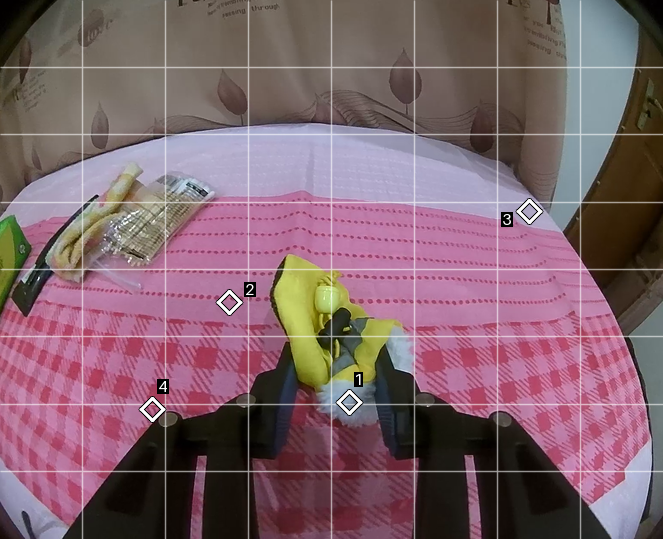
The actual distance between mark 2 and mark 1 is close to 10.1 centimeters.
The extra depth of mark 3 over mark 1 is 19.5 centimeters.
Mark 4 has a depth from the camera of 10.9 centimeters.
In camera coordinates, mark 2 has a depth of 16.4 centimeters.
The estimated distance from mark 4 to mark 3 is 46.1 centimeters.
